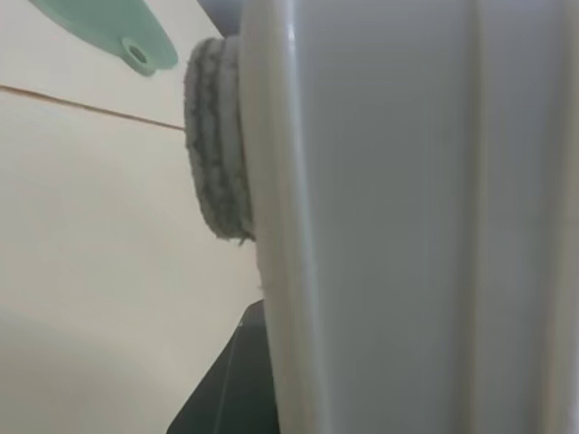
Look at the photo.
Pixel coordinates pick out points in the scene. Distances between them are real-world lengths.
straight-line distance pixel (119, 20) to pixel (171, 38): 7 cm
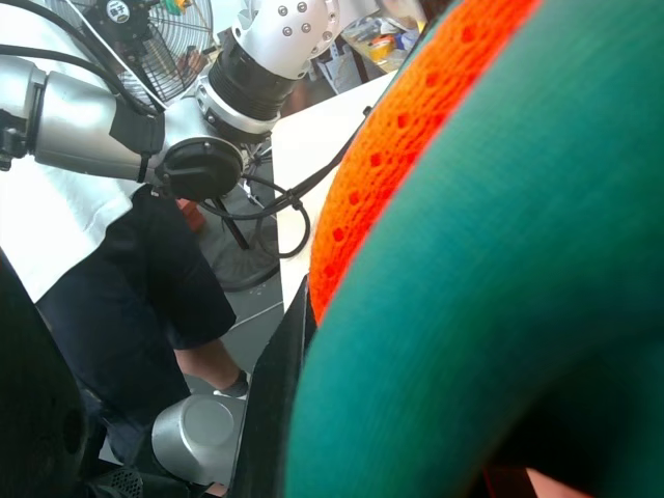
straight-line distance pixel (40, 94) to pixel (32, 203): 31 cm
